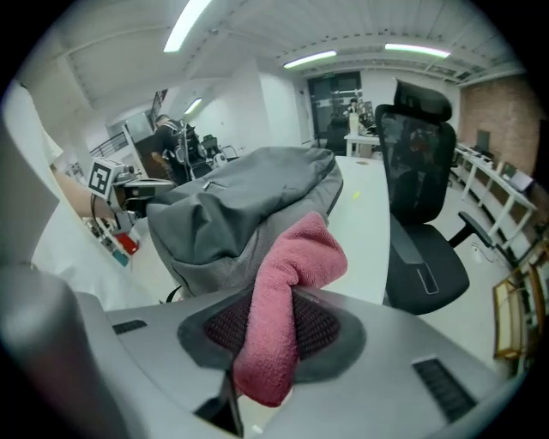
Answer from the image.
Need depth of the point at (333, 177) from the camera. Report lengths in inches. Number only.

10.6

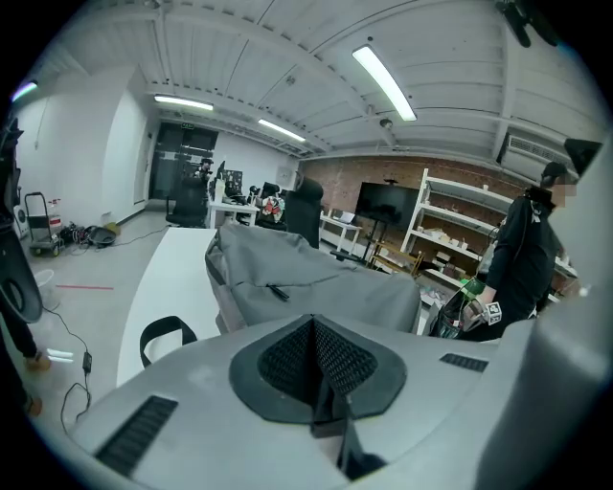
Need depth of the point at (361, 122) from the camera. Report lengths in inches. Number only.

91.5

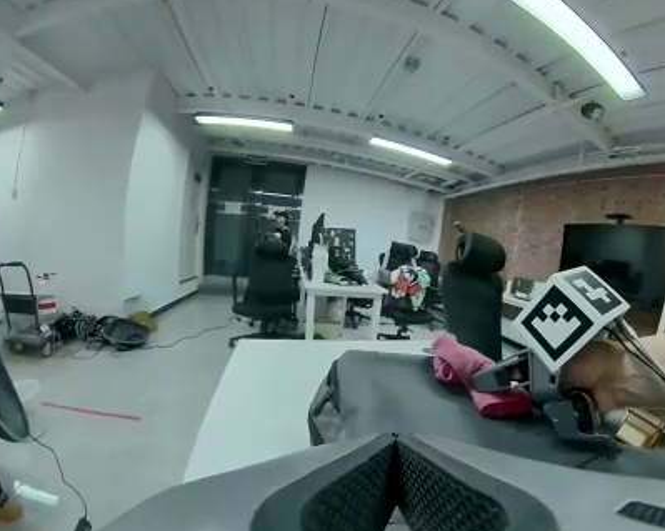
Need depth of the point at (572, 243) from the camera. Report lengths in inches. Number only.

78.0

